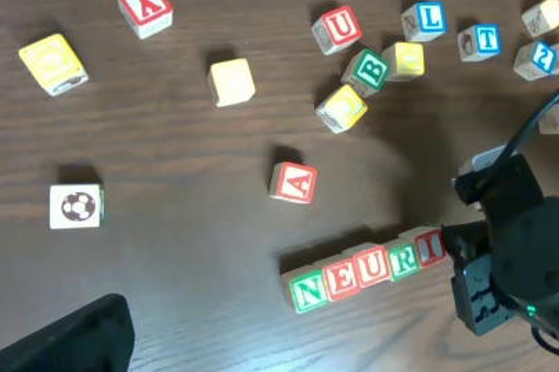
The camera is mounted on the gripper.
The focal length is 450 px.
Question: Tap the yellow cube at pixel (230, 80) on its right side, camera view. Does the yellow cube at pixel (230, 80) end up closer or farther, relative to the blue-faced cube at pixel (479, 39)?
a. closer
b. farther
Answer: b

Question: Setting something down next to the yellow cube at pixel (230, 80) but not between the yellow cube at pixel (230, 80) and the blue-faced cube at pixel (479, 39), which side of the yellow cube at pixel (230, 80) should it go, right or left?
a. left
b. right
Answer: a

